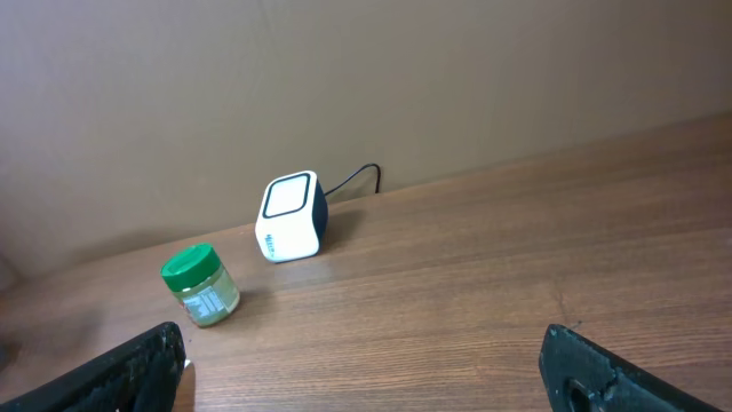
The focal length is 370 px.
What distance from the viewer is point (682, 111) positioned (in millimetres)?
526

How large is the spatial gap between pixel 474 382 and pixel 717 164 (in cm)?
39.5

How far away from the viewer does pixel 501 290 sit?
355 mm

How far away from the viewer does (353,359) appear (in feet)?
1.098

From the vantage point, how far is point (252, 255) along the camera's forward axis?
1.934ft

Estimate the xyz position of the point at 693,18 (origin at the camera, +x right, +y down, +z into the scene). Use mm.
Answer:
(425, -239, 474)

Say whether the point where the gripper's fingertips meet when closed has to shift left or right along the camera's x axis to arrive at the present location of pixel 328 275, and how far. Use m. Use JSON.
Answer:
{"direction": "left", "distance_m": 0.042}

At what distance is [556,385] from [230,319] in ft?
1.417

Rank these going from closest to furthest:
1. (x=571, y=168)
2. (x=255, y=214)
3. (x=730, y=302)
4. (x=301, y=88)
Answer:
(x=730, y=302) → (x=571, y=168) → (x=301, y=88) → (x=255, y=214)

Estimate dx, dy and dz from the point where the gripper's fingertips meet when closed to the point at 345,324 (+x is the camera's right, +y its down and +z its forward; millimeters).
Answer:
(-17, 88, 285)

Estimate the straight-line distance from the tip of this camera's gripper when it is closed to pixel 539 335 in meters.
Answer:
0.257

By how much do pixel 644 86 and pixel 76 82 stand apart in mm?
907

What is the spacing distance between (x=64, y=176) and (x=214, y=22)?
1.543 feet

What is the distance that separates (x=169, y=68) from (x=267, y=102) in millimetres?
170

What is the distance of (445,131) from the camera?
58.9 centimetres

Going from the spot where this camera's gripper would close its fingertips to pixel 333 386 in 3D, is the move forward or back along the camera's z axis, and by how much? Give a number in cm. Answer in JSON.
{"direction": "forward", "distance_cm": 22.1}

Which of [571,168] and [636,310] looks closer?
[636,310]

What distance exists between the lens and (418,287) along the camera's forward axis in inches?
15.57

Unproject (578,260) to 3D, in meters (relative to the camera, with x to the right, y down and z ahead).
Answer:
(0.208, 0.054, 0.356)

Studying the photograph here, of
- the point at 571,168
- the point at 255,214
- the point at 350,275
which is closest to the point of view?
the point at 350,275

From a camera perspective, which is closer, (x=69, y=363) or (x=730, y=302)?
(x=730, y=302)

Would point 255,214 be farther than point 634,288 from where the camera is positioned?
Yes

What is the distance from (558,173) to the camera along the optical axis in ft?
1.680

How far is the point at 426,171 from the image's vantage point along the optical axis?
625mm

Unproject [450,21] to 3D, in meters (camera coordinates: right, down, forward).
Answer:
(0.122, -0.255, 0.514)

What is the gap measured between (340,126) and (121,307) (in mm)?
450

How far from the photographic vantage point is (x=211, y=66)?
59.4cm
